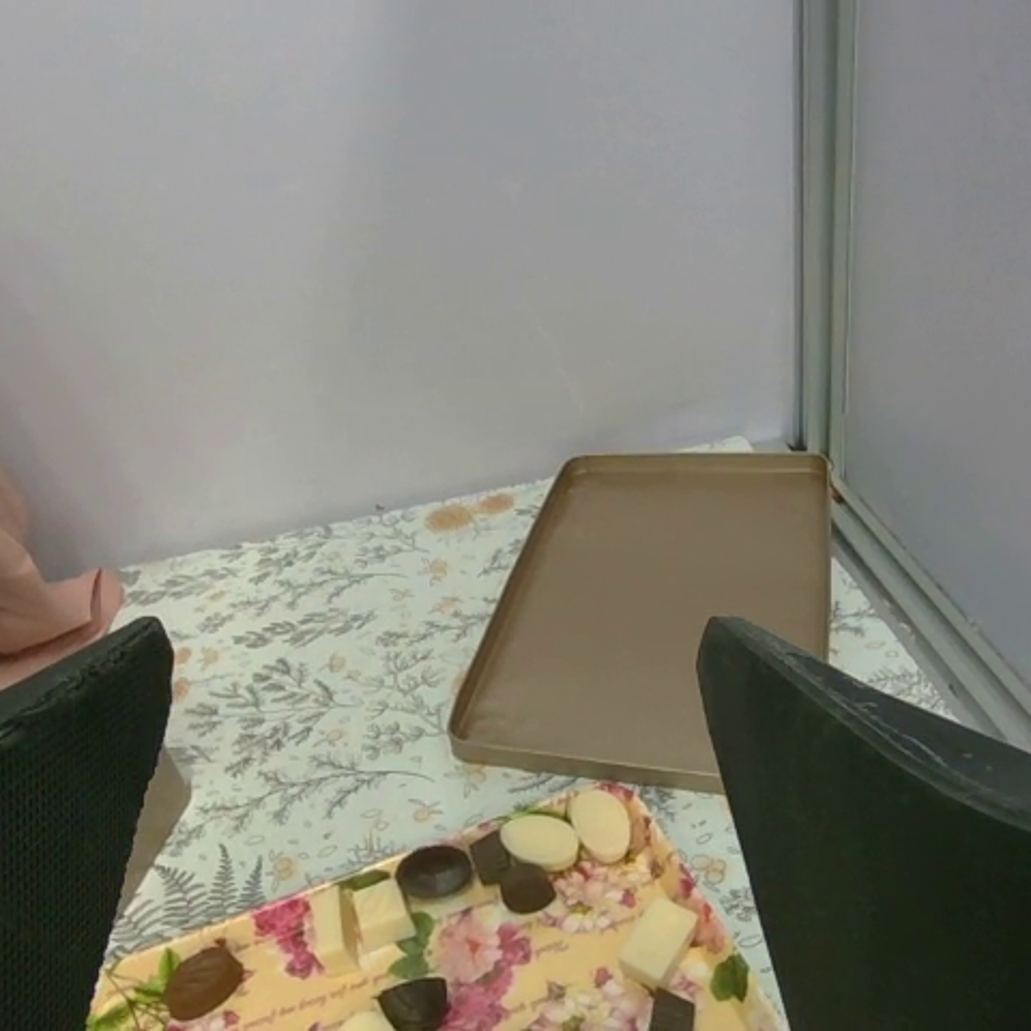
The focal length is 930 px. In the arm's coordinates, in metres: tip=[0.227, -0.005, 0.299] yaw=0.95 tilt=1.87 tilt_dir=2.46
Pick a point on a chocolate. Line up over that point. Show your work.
Chocolate: at (437, 868)
Spot straight below the gripper: below the image
Offset right in the image ≈ -0.060 m
Offset up in the image ≈ 0.173 m
Image right, in the arm's axes = (cos(yaw), sin(yaw)) = (cos(0.95), sin(0.95)) = (0.582, 0.813)
Image up, in the arm's axes = (-sin(yaw), cos(yaw)) = (-0.813, 0.582)
Move = offset right × image right + offset up × image up = -0.060 × (0.582, 0.813) + 0.173 × (-0.813, 0.582) = (-0.176, 0.052) m
Goal = tip + move = (0.227, -0.005) + (-0.176, 0.052) = (0.051, 0.047) m
Distance to move = √((-0.176)² + 0.052²) = 0.184 m
Lined up to begin with (within 0.02 m)? 0.184 ≥ 0.02, so no
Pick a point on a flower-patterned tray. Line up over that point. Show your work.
Flower-patterned tray: at (531, 976)
Spot straight below the gripper: below the image
Offset right in the image ≈ -0.020 m
Offset up in the image ≈ 0.122 m
Image right, in the arm's axes = (cos(yaw), sin(yaw)) = (cos(0.95), sin(0.95)) = (0.582, 0.813)
Image up, in the arm's axes = (-sin(yaw), cos(yaw)) = (-0.813, 0.582)
Move = offset right × image right + offset up × image up = -0.020 × (0.582, 0.813) + 0.122 × (-0.813, 0.582) = (-0.111, 0.055) m
Goal = tip + move = (0.227, -0.005) + (-0.111, 0.055) = (0.116, 0.050) m
Distance to move = √((-0.111)² + 0.055²) = 0.124 m
Lined up to begin with (within 0.02 m)? 0.124 ≥ 0.02, so no
